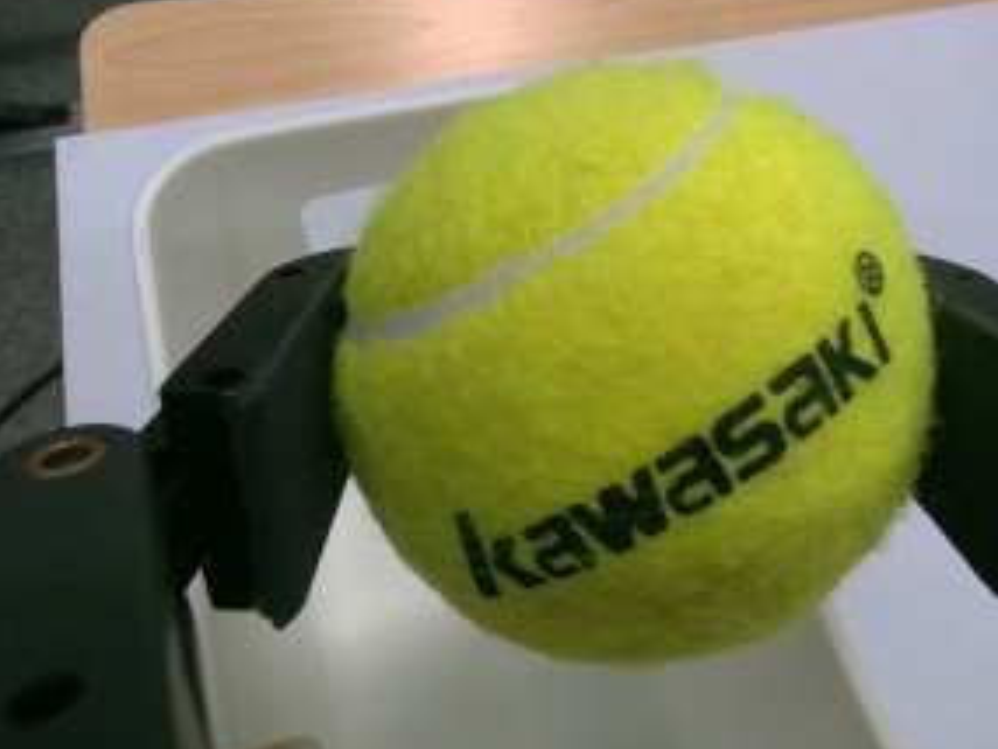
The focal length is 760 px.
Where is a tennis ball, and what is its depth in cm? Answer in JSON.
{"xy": [635, 348], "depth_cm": 5.5}
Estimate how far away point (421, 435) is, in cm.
6.1
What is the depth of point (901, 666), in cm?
20.9
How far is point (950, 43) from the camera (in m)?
0.34
